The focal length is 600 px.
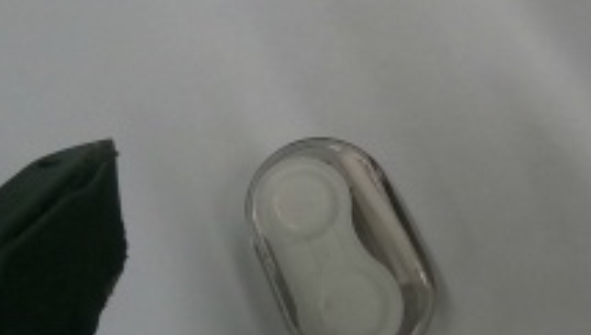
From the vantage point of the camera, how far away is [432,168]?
18.6 centimetres

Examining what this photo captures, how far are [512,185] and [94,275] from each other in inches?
5.47

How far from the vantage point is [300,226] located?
163 millimetres

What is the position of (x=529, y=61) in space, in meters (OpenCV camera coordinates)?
(0.080, -0.036, 0.200)

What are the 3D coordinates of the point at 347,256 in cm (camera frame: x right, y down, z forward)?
(1.4, 2.3, 15.9)

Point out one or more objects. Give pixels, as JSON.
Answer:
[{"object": "small clear oval case", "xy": [342, 251]}]

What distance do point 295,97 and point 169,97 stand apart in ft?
0.135

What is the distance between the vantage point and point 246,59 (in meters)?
0.201

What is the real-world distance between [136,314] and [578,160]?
143mm

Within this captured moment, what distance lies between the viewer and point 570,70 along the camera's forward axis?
0.651 feet

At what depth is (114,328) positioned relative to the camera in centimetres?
17.1

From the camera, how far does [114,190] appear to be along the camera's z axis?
0.088m

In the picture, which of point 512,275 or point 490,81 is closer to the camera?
point 512,275

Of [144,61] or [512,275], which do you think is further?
[144,61]

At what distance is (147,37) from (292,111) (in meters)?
0.058

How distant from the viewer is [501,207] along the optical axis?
7.16 inches

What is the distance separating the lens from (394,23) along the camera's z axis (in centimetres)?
20.6

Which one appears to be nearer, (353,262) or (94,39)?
(353,262)
